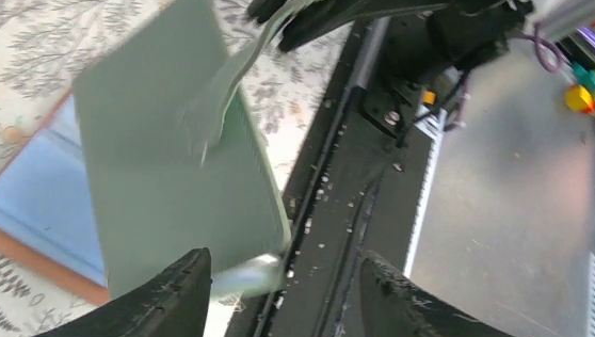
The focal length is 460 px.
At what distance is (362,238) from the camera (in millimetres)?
442

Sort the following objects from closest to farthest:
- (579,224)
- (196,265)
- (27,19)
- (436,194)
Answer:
(196,265) → (27,19) → (436,194) → (579,224)

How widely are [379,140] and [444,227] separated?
124 mm

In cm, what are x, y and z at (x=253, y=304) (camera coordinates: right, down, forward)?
(-3.6, 11.0, 36.1)

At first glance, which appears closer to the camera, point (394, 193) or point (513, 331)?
point (394, 193)

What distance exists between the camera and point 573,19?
2.476 feet

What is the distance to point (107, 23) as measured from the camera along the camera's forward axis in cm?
36.4

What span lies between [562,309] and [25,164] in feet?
2.088

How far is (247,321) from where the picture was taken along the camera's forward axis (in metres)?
0.353

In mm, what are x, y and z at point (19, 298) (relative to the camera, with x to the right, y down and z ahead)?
(-173, 80, 274)

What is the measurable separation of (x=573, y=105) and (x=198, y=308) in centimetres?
82.5

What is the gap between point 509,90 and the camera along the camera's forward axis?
0.676 meters

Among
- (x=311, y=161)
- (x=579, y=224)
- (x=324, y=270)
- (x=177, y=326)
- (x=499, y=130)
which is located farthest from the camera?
(x=579, y=224)

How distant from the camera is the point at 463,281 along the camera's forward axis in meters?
0.502

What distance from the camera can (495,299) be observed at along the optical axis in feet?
1.720

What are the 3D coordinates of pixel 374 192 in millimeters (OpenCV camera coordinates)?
(78, 25, 466)

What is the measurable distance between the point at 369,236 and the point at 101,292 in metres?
0.249

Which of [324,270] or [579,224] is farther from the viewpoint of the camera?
[579,224]

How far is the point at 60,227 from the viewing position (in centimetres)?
29.1

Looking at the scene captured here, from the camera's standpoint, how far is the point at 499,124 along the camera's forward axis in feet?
2.086

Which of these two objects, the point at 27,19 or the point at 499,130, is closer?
the point at 27,19

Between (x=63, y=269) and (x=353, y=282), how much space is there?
24.3 cm

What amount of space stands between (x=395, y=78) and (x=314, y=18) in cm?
41.7
